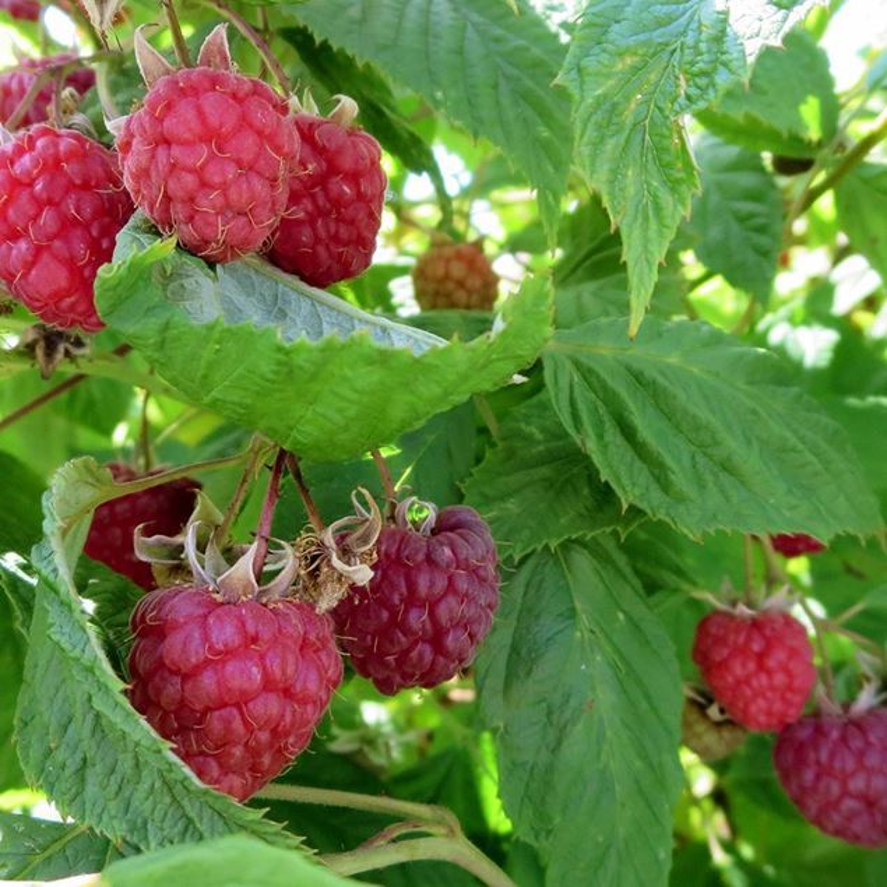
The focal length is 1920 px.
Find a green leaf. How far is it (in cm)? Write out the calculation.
Position in the image: (294, 363)
Opposite edges: (101, 309), (507, 380)
Size in the image = sqrt((507 - 101)^2 + (380 - 309)^2) = 412 px
Physical size: about 3.9 cm
Distance from the camera = focal length * physical size / size in the image = 1920 * 3.9 / 412 = 18.2 cm
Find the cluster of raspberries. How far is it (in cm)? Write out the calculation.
Position in the image: (285, 641)
Opposite edges: (129, 658), (497, 602)
Size in the image = sqrt((497 - 129)^2 + (658 - 602)^2) = 372 px
Physical size: about 3.6 cm
Distance from the camera = focal length * physical size / size in the image = 1920 * 3.6 / 372 = 18.6 cm
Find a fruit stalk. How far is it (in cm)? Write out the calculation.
Position in the image: (802, 601)
Opposite edges: (761, 537), (833, 697)
Size in the image = sqrt((833 - 761)^2 + (697 - 537)^2) = 175 px
Physical size: about 2.8 cm
Distance from the camera = focal length * physical size / size in the image = 1920 * 2.8 / 175 = 30.7 cm
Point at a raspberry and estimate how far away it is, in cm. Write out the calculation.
Position in the image: (231, 680)
Opposite edges: (130, 622), (312, 728)
Size in the image = sqrt((312 - 130)^2 + (728 - 622)^2) = 211 px
Physical size: about 2.0 cm
Distance from the camera = focal length * physical size / size in the image = 1920 * 2.0 / 211 = 18.2 cm
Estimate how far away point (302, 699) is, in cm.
18.5
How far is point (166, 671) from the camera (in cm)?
18.2
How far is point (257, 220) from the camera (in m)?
0.19
